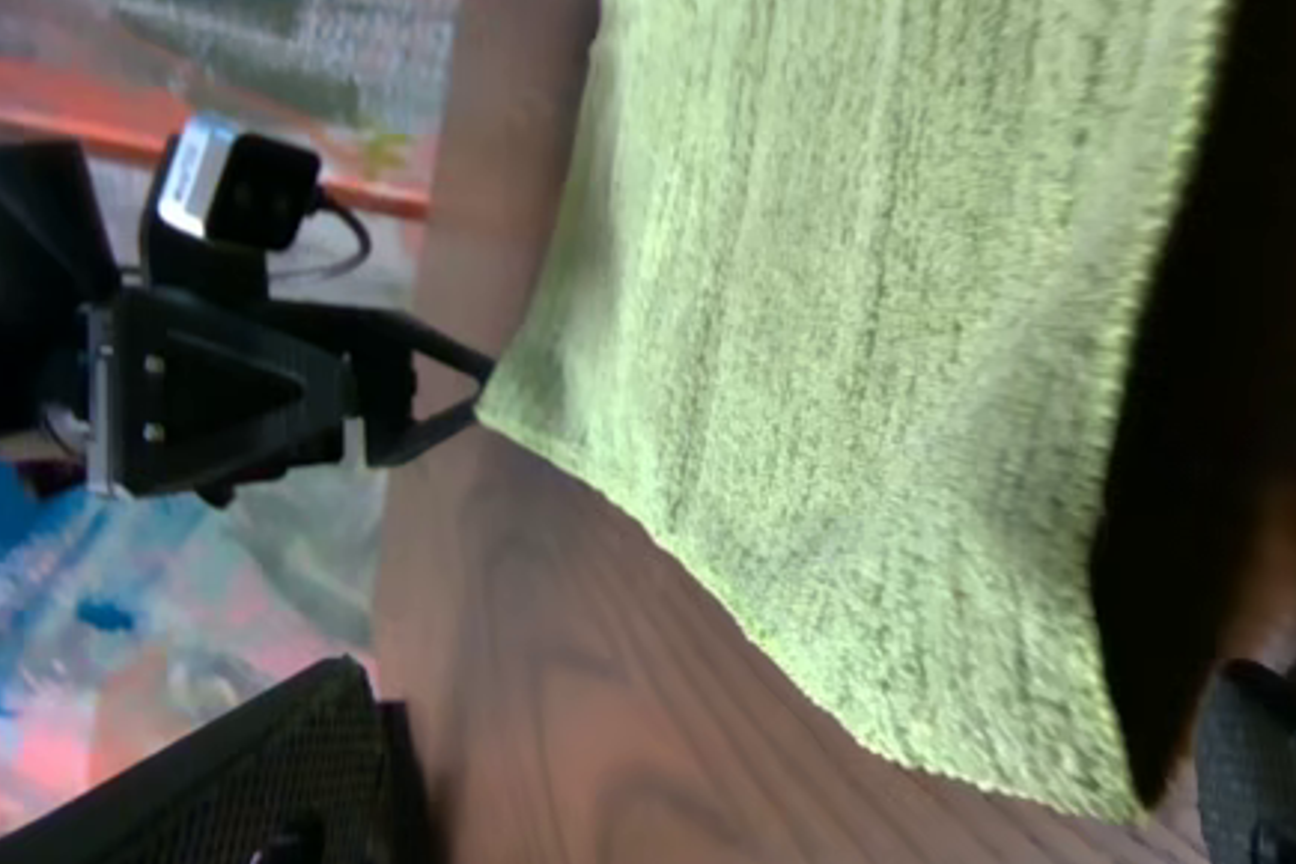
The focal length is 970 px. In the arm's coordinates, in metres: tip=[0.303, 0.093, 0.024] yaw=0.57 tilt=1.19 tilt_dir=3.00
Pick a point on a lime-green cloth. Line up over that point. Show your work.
Lime-green cloth: pixel (817, 356)
Going straight down, the gripper lands at: (983, 720)
Gap right in the picture ≈ -0.062 m
Gap up in the picture ≈ 0.057 m
Picture right, in the arm's axes = (cos(yaw), sin(yaw)) = (cos(0.57), sin(0.57)) = (0.842, 0.540)
Picture up, in the arm's axes = (-sin(yaw), cos(yaw)) = (-0.540, 0.842)
Move = gap right * picture right + gap up * picture up = -0.062 * (0.842, 0.540) + 0.057 * (-0.540, 0.842) = (-0.083, 0.015) m
Target = tip + move = (0.303, 0.093) + (-0.083, 0.015) = (0.220, 0.108) m
Distance to move = sqrt((-0.083)^2 + 0.015^2) = 0.084 m
Lined up before moving (within 0.02 m)? 0.084 >= 0.02, so no
